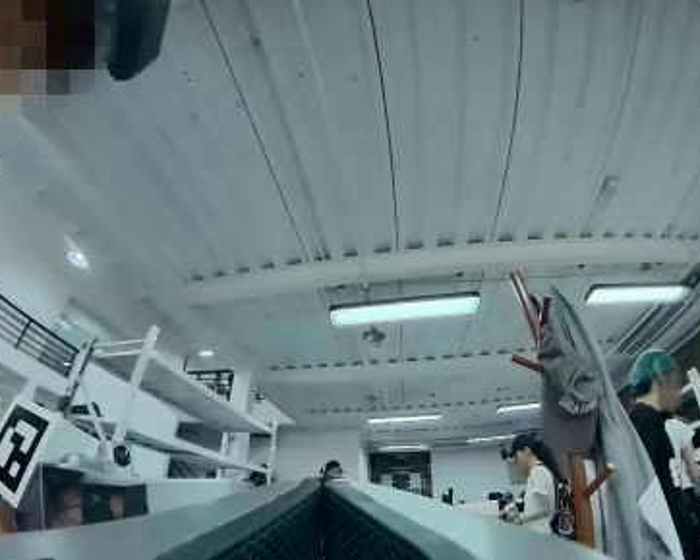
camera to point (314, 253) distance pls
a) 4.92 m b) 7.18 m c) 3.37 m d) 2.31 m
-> d
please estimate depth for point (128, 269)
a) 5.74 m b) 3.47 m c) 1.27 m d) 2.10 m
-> d
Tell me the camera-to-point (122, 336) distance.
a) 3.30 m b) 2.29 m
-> a
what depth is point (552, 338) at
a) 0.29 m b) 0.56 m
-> b
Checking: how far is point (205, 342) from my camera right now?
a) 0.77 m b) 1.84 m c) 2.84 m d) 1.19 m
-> c
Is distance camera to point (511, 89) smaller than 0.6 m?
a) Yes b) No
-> b
